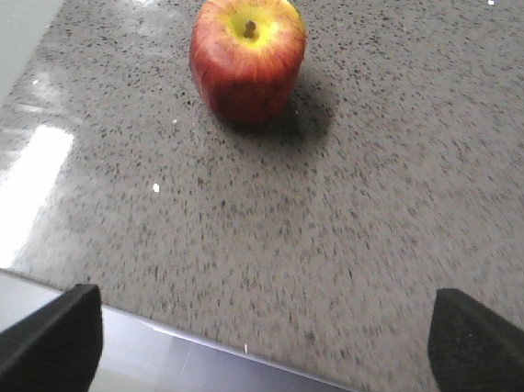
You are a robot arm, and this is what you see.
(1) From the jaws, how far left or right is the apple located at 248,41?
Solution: 10 millimeters left
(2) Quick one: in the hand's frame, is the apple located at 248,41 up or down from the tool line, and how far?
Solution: 64 millimeters up
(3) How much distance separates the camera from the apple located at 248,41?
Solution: 236 millimeters
